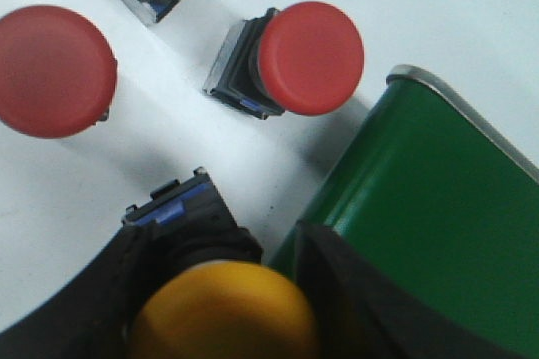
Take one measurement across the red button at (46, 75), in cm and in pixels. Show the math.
Real span ≈ 3.7 cm
Edge pixels: (46, 6), (46, 137)
Span in pixels = 137 − 6 = 131 px
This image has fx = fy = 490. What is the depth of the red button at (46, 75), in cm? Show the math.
Distance from the camera = focal length × real span ÷ span in pixels = 490 × 3.7 ÷ 131 = 13.8 cm
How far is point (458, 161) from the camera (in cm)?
18.9
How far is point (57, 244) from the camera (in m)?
0.22
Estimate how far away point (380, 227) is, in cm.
18.2
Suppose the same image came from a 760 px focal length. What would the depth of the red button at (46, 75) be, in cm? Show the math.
Distance from the camera = focal length × real span ÷ span in pixels = 760 × 3.7 ÷ 131 = 21.5 cm
